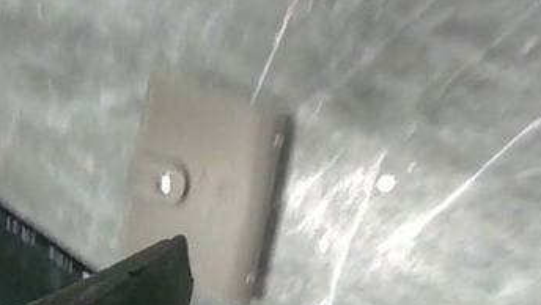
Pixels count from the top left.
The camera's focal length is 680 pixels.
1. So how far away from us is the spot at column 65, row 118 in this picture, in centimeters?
The spot at column 65, row 118 sits about 42.7 centimeters away.
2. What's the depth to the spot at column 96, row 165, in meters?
Estimated at 0.418 meters.
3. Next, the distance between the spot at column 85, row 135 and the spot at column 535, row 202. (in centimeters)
The distance is about 25.9 centimeters.
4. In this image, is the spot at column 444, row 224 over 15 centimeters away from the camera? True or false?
true
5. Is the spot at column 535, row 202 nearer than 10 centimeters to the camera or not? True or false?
false
